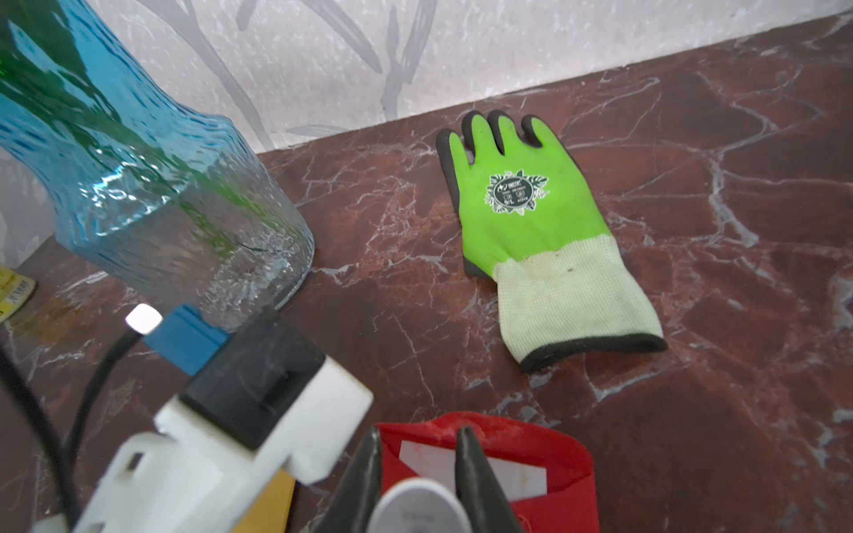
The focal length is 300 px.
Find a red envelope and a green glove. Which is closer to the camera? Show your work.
Red envelope: pixel (564, 511), depth ≈ 12.9 cm
Green glove: pixel (537, 237), depth ≈ 20.7 cm
Comparison: 12.9 < 20.7
Closer: red envelope
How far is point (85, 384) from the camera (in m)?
0.27
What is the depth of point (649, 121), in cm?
25.3
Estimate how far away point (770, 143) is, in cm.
20.9
